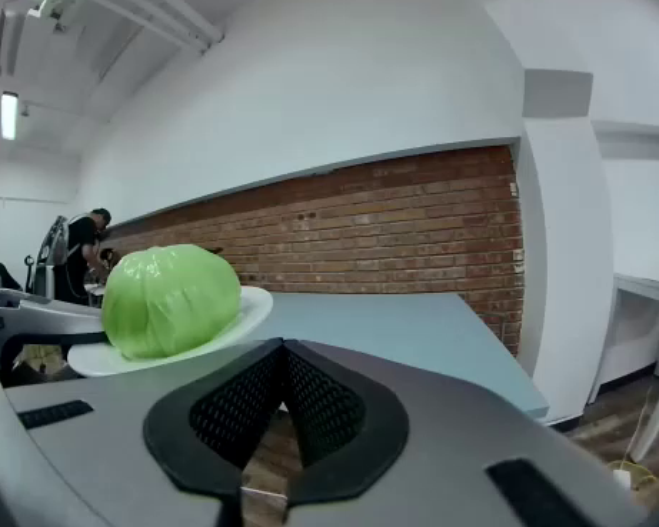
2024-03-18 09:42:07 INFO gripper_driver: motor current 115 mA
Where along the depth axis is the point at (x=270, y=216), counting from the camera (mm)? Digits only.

1224

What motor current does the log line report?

115 mA

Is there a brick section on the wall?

Yes, there is.

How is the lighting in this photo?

The room is lit fairly evenly, with a bright light fixture at the upper left.

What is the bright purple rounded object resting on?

The rounded object is green, not purple; it's on a white dish.

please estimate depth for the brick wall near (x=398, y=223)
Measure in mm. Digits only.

1036

